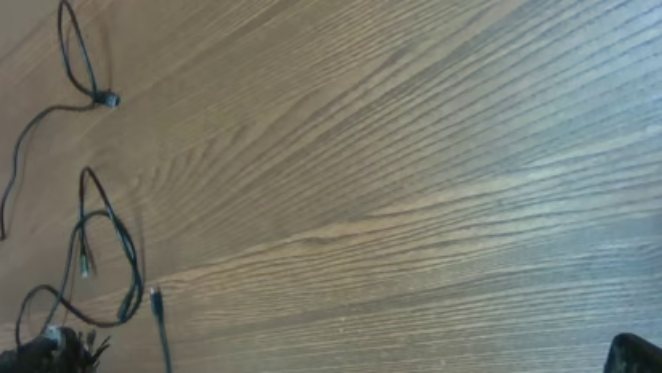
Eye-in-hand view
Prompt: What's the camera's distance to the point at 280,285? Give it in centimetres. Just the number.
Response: 51

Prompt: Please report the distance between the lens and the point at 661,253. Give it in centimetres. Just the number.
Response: 33

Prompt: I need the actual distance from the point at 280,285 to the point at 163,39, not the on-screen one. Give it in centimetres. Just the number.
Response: 30

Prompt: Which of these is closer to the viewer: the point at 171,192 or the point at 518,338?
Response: point at 518,338

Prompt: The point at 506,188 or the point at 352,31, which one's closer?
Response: point at 506,188

